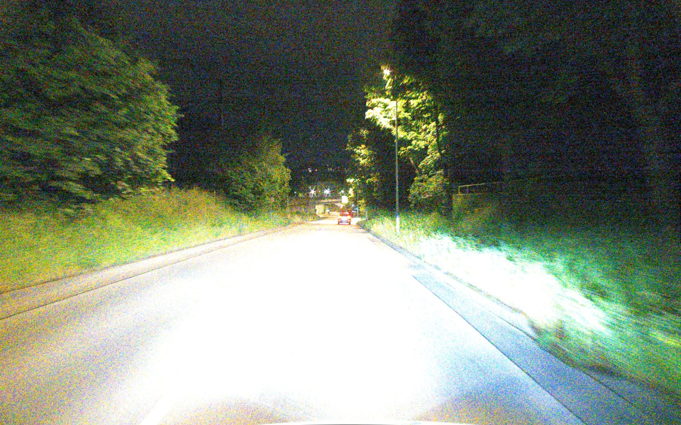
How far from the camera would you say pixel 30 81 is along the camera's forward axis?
13231mm

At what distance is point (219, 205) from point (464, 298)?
3041 centimetres

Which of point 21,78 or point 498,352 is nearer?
point 498,352

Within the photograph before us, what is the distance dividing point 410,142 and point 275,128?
58.2 ft

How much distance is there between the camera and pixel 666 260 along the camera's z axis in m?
7.99

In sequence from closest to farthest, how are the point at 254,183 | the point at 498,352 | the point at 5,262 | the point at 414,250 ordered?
the point at 498,352
the point at 5,262
the point at 414,250
the point at 254,183

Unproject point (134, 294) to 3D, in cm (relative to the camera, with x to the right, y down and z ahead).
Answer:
(-380, 147, 1027)

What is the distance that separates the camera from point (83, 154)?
46.0 feet

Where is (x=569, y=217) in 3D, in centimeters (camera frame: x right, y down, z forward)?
(483, 18, 1242)

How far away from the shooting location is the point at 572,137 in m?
25.9

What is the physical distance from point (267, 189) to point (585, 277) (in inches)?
1535

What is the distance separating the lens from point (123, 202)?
21902 millimetres

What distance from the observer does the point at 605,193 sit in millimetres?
13460

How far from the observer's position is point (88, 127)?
555 inches

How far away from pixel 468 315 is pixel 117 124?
33.6 ft

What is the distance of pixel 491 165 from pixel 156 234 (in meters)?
27.5

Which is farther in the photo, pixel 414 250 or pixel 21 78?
pixel 414 250

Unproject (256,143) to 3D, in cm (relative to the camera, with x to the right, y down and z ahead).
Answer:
(-752, -526, 4808)

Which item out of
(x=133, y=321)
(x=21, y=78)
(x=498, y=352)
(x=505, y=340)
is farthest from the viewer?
(x=21, y=78)

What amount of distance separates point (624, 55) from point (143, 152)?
45.6 feet

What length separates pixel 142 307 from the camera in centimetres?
897

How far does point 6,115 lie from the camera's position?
40.7 ft

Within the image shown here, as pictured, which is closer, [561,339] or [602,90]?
[561,339]
